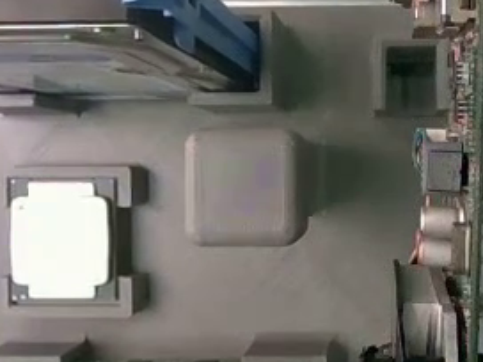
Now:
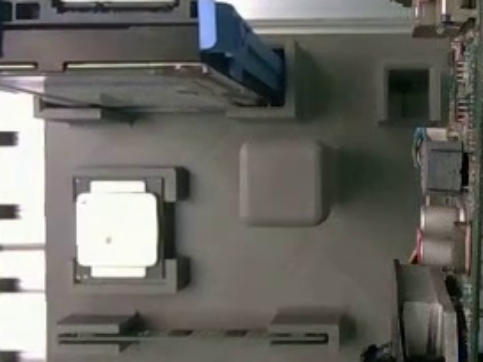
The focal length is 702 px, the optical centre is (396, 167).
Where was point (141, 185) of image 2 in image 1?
[88, 187]
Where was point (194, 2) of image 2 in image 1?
out of view
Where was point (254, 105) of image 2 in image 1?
[222, 90]
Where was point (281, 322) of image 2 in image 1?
[257, 352]
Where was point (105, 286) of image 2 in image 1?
[46, 308]
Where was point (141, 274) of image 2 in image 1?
[89, 294]
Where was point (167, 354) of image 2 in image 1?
out of view
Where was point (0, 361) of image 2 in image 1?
out of view
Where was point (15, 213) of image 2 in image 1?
out of view
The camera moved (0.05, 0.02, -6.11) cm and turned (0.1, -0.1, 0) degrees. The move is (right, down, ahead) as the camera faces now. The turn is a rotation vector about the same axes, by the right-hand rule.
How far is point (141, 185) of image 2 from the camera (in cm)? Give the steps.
Match in image 1: (88, 187)
Lens distortion: small
Corrected for the turn = (88, 187) rotated by (-0.1, 0.1, 0) degrees = (89, 188)
Disparity in x = 89 − 141 = -52 px
Pixels from centre = 89 − 396 = -307 px
Depth = (focal length × move right − pixels from centre × move ahead) / disparity = (702 × 0.05 − (-307) × (-6.11)) / (-52) = (35.1 − 1875.77) / (-52) = -1840.67 / (-52) = 35.4 cm
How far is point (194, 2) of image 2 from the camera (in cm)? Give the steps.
Match in image 1: out of view, so can't triangulate
Depth ≈ 22.1 cm
